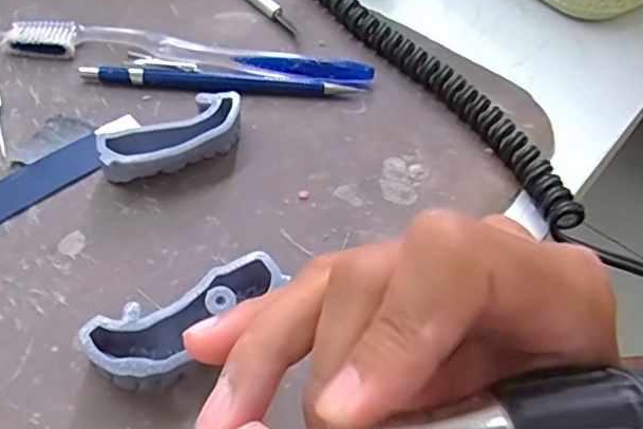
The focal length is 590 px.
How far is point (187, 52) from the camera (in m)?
0.298
